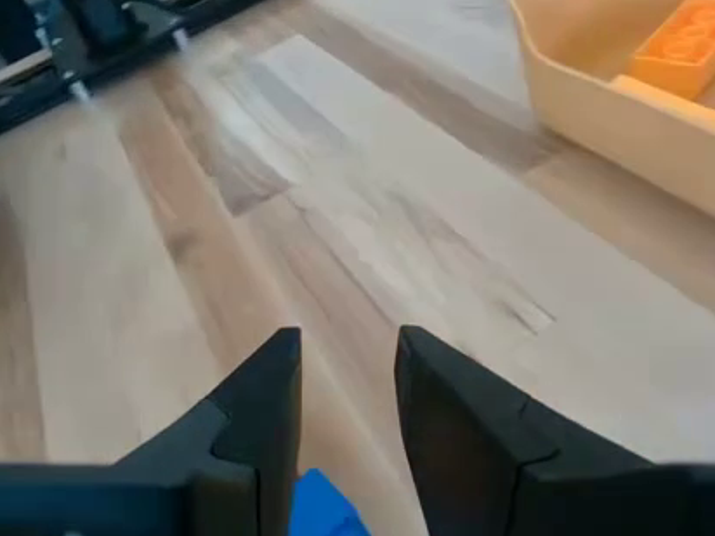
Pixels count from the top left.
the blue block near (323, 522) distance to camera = 16.9 cm.
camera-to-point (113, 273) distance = 31.7 cm.
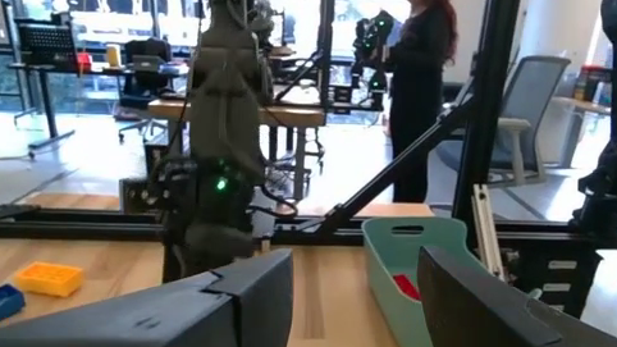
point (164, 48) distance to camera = 371.5 cm.
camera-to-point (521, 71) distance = 254.1 cm.
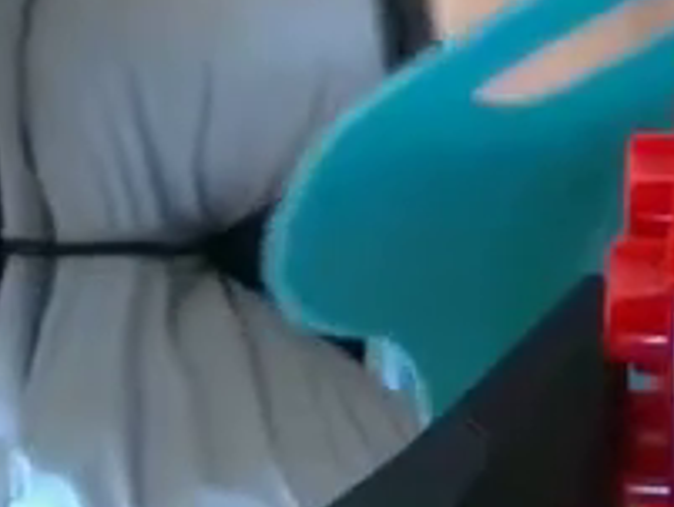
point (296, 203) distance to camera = 19.9 cm.
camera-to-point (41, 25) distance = 73.6 cm.
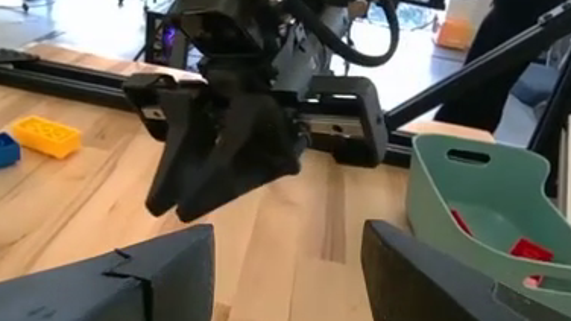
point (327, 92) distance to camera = 27.4 cm.
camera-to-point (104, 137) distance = 55.8 cm.
